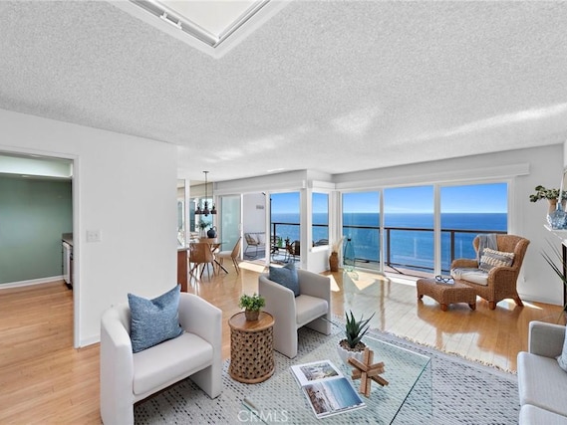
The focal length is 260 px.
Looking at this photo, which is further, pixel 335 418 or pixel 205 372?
pixel 205 372

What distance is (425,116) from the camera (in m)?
2.68

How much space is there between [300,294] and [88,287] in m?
2.38

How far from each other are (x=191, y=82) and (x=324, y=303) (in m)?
2.48

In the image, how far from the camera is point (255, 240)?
26.2 ft

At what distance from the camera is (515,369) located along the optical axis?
2.38 meters

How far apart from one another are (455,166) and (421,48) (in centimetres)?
388

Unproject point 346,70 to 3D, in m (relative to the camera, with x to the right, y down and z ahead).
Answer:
(0.42, -0.96, 1.78)

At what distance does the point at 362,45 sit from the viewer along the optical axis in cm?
152

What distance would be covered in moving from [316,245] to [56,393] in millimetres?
4979

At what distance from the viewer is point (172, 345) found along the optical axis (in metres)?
1.89

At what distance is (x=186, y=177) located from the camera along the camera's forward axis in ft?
22.4

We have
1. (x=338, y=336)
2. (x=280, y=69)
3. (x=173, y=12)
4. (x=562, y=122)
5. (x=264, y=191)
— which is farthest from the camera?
(x=264, y=191)

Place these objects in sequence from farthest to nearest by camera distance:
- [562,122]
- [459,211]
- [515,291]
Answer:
[459,211]
[515,291]
[562,122]

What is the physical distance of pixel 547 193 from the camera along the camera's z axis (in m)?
3.34

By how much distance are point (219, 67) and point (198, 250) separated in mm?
4221

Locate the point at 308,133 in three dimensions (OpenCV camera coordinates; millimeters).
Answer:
(294, -964, 3208)

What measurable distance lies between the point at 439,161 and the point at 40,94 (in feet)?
18.5

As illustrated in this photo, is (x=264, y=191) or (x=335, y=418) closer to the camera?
(x=335, y=418)

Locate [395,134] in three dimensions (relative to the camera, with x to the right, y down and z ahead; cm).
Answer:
(135, -95, 325)

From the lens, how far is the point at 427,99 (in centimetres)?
227

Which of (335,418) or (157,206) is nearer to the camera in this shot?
(335,418)

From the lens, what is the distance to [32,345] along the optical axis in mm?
2623
